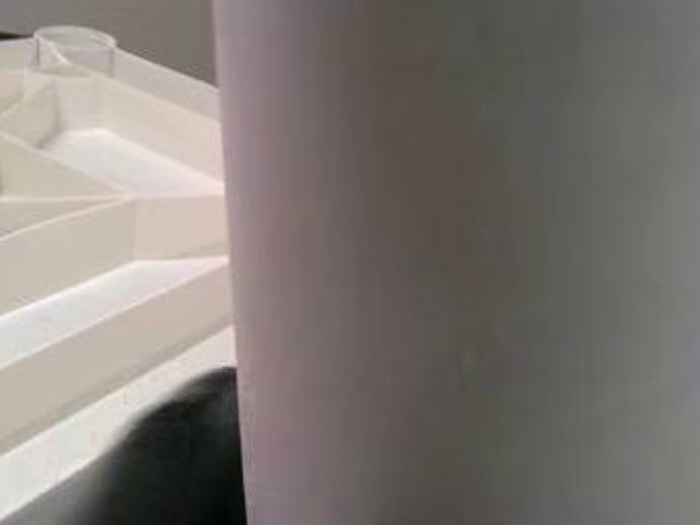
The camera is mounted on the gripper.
How much distance separates the camera from the spot at 661,85? Answer: 50 mm
Please determine how far apart the spot at 87,523 and the spot at 661,85 are. Answer: 49 mm
depth of the spot at 429,482 Answer: 53 mm
i need the depth for the spot at 548,493 Answer: 52 mm
Measure how far the spot at 429,482 and the spot at 239,213 are from each other. Answer: 22 mm
please estimate depth for the spot at 250,511 Answer: 64 mm
